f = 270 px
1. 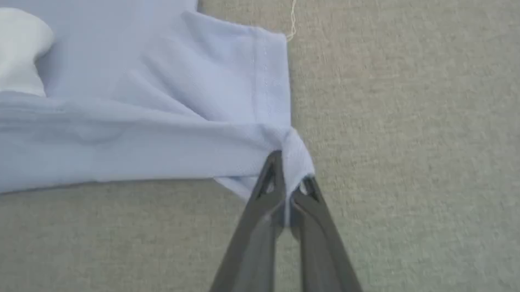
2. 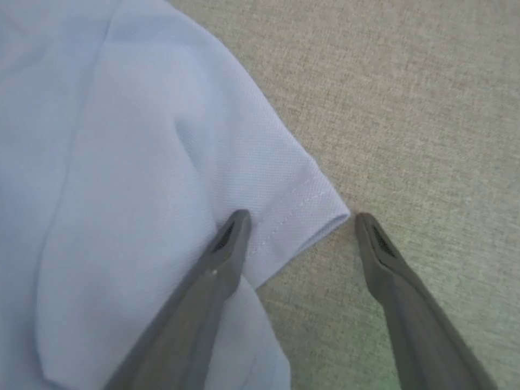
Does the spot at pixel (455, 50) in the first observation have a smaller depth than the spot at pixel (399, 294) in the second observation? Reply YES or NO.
NO

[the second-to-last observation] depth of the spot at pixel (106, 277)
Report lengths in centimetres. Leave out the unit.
14.5

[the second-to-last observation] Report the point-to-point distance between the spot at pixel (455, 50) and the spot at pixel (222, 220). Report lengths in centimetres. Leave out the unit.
16.4

